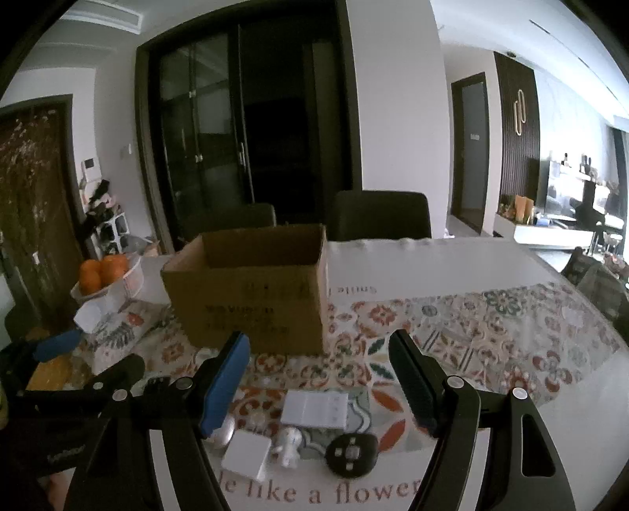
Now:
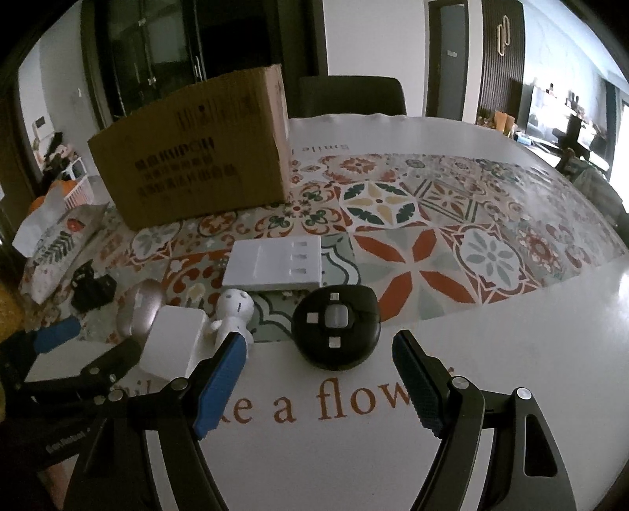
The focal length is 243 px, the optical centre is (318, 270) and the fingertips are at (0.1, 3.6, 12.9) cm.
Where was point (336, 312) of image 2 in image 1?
[352, 450]
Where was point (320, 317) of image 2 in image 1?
[343, 451]
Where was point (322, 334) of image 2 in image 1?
[342, 461]
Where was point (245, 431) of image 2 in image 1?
[289, 505]
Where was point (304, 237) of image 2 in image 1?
[336, 392]
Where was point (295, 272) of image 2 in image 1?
[329, 419]
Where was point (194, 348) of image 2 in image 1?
[263, 461]
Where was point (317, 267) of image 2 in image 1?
[343, 417]
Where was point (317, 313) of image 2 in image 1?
[341, 449]
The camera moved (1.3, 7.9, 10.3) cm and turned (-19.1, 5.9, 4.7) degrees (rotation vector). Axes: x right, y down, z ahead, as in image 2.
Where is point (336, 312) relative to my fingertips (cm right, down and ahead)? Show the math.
In image 1: (352, 450)
Lens distortion: too large to triangulate
Depth ≈ 13.7 cm
Right of the camera = (x − centre x) × depth ÷ focal length = (336 − 318) × 13.7 ÷ 243 = 1.0 cm
Down from the camera = (y − centre y) × depth ÷ focal length = (312 − 270) × 13.7 ÷ 243 = 2.4 cm
From the fingertips = (right, down, depth) − fingertips = (1.0, 2.4, 13.7) − (0.1, 3.6, 12.9) = (0.9, -1.2, 0.8) cm
Between the fingers? maybe
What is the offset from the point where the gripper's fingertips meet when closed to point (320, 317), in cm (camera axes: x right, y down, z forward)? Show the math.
In image 1: (343, 451)
Lens distortion: too large to triangulate
Depth ≈ 13.7 cm
Right of the camera = (x − centre x) × depth ÷ focal length = (320 − 318) × 13.7 ÷ 243 = 0.1 cm
Down from the camera = (y − centre y) × depth ÷ focal length = (317 − 270) × 13.7 ÷ 243 = 2.6 cm
From the fingertips = (right, down, depth) − fingertips = (0.1, 2.6, 13.7) − (0.1, 3.6, 12.9) = (0.0, -1.0, 0.8) cm
Between the fingers? maybe
